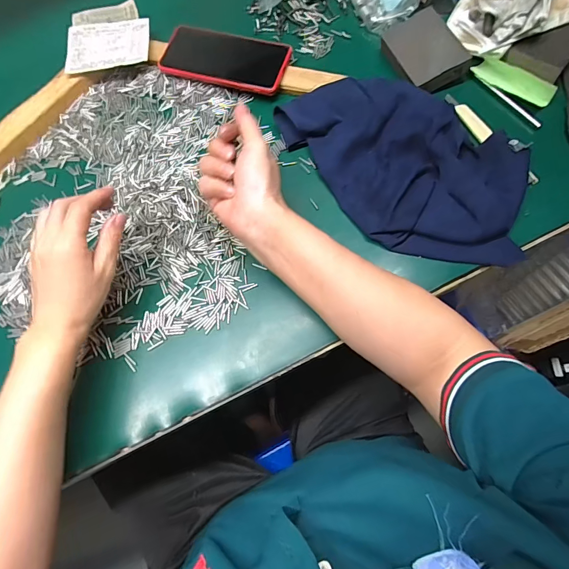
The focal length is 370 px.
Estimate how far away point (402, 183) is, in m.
0.390
